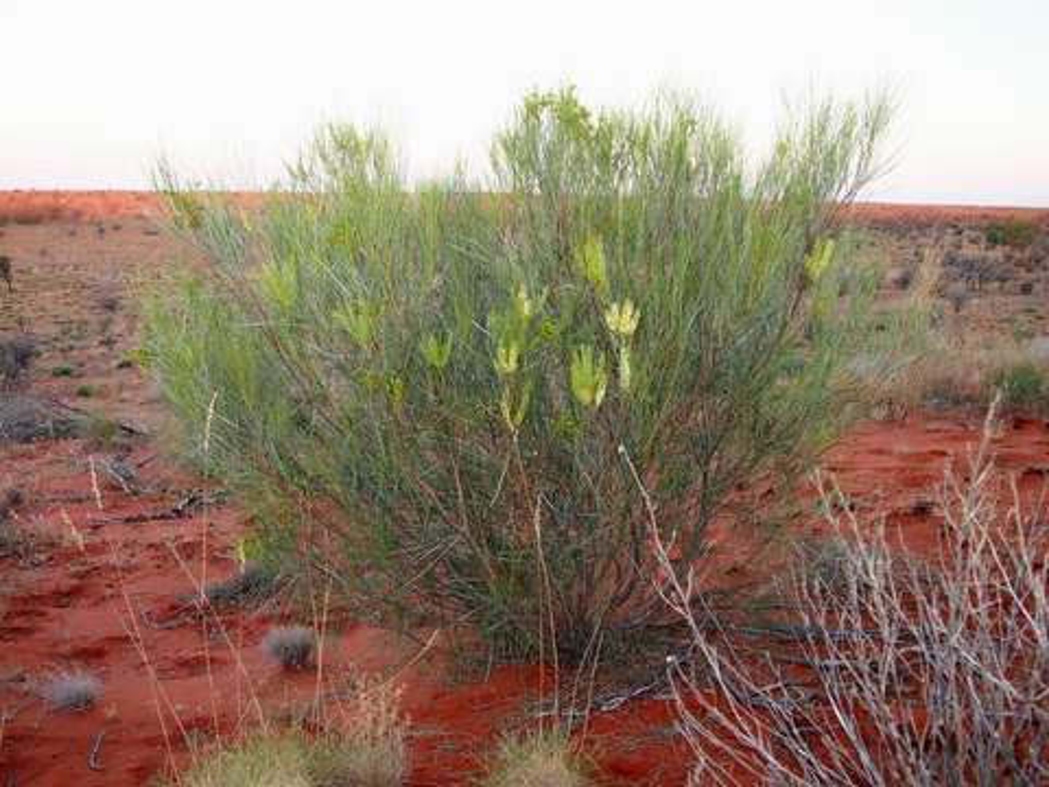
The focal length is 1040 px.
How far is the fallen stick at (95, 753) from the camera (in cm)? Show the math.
Endpoints: (100, 732), (95, 770)
True span ~ 15.9 cm
Span in the image = sqrt((100 - 95)**2 + (770 - 732)**2) = 38 px
Distance = focal length * true span / span in the image = 1040 * 15.9 / 38 = 435.2 cm
